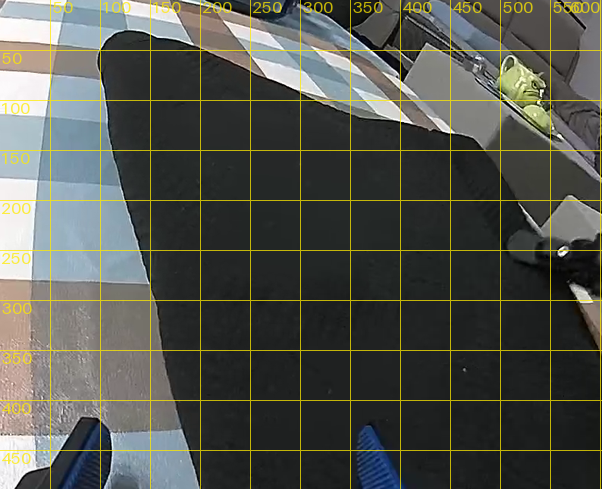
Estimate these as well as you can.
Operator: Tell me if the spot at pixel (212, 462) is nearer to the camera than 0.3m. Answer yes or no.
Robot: Yes
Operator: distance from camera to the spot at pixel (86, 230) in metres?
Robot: I'd estimate 0.210m.
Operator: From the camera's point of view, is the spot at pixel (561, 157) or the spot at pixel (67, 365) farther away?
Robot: My answer is the spot at pixel (561, 157).
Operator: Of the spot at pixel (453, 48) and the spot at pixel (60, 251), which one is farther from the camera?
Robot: That's the spot at pixel (453, 48).
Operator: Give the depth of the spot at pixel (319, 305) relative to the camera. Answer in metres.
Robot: I'd say 0.218m.
